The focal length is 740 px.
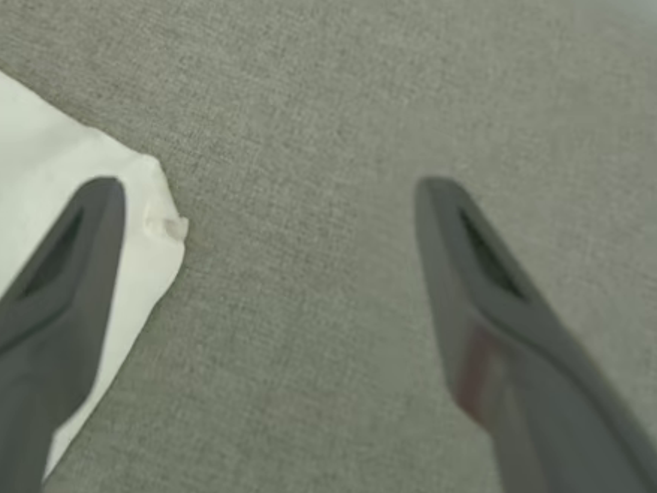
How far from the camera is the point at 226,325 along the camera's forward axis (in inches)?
8.80

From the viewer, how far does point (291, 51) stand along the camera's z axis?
0.822ft

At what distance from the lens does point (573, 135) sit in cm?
29.4

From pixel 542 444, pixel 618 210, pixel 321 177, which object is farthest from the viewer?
pixel 618 210

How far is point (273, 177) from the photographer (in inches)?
9.36

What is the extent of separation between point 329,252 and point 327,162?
0.031 meters

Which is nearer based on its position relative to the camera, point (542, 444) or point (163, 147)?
point (542, 444)

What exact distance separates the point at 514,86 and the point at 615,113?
0.163 feet

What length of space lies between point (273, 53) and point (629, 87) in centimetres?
16.0

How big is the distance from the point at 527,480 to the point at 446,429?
6.91 inches

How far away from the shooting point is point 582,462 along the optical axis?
0.237ft

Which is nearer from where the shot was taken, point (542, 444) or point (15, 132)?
point (542, 444)

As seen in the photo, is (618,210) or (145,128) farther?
(618,210)

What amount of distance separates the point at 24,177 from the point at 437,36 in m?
0.162

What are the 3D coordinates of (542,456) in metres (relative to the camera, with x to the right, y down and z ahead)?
(0.020, 0.020, 0.074)

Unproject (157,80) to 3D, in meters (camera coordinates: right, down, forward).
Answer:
(-0.056, -0.054, 0.229)

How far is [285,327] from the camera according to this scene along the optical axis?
0.757 feet

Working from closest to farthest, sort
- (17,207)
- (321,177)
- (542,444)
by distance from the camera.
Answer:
(542,444)
(17,207)
(321,177)

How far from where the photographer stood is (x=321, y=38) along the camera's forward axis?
257 mm

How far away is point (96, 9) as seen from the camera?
22.6 centimetres

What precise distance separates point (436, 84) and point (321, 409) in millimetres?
125

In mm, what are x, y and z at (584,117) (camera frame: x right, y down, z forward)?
(102, -52, 298)

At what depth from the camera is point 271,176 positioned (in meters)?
0.238
